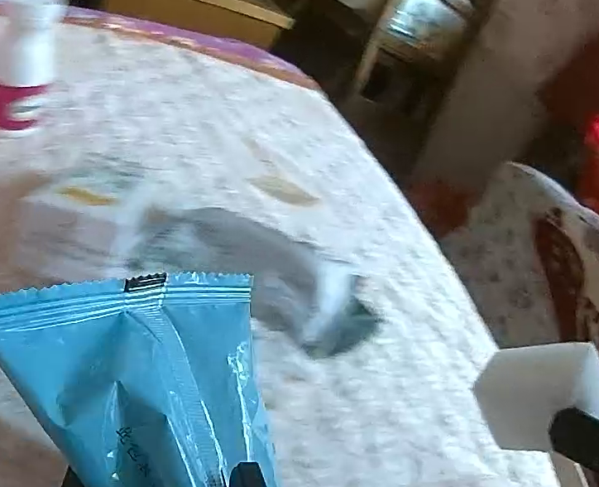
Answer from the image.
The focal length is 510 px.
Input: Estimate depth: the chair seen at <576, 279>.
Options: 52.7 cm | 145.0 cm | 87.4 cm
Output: 87.4 cm
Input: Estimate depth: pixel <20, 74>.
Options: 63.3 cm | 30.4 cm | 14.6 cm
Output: 30.4 cm
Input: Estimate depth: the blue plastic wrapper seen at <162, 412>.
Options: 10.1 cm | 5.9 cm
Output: 10.1 cm
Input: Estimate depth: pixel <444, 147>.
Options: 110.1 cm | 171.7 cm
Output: 171.7 cm
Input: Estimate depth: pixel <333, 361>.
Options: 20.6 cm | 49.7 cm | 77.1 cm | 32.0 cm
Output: 32.0 cm
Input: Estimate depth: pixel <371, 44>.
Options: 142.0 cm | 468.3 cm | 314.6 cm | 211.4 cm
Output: 142.0 cm
